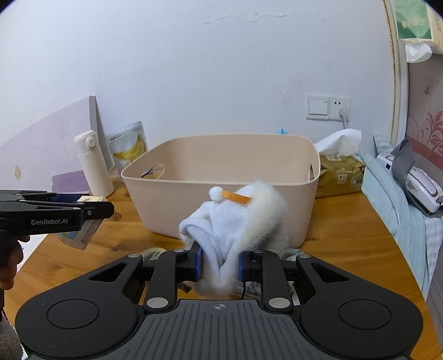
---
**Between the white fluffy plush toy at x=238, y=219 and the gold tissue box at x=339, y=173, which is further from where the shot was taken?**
the gold tissue box

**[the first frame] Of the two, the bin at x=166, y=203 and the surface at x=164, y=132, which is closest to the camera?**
the bin at x=166, y=203

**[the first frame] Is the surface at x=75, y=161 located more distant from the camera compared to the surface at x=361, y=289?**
yes

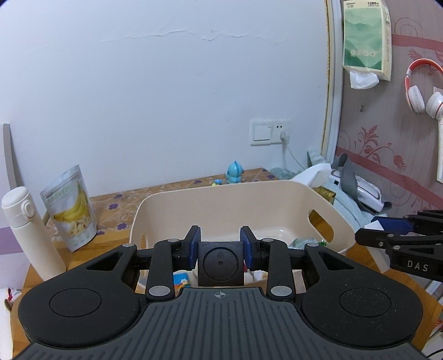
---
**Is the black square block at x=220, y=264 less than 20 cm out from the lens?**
yes

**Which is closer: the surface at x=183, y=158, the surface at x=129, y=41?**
the surface at x=129, y=41

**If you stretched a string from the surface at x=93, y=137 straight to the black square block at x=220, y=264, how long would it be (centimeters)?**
roughly 54.6 cm

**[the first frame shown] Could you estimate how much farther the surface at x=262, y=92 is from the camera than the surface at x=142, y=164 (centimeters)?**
roughly 25.0 cm

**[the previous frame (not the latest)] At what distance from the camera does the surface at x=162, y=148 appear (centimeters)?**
roughly 41.9 cm

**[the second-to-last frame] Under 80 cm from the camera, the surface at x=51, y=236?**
yes

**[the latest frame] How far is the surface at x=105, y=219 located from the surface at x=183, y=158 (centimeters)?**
roughly 30.0 cm

